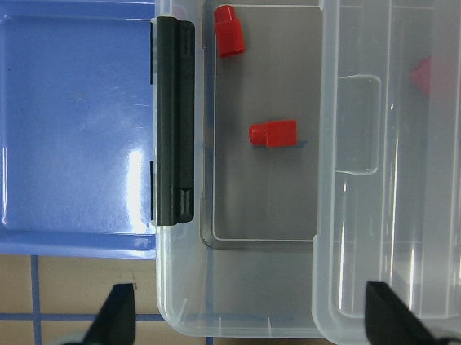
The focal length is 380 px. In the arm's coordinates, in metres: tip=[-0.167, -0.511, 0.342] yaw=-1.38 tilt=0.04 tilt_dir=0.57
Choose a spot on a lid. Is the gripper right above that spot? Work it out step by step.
Lid: pixel (60, 90)
Spot straight below the gripper: (236, 175)
Error right in the picture ~ -0.228 m
Error up in the picture ~ 0.115 m
Picture right, in the arm's axes = (cos(yaw), sin(yaw)) = (cos(-1.38), sin(-1.38)) = (0.190, -0.982)
Picture up, in the arm's axes = (-sin(yaw), cos(yaw)) = (0.982, 0.190)
Move = error right * picture right + error up * picture up = -0.228 * (0.190, -0.982) + 0.115 * (0.982, 0.190) = (0.070, 0.246) m
Goal = tip + move = (-0.167, -0.511) + (0.070, 0.246) = (-0.097, -0.265) m
Length of the move = sqrt(0.070**2 + 0.246**2) = 0.256 m
Lined up (within 0.02 m)? 0.256 >= 0.02, so no
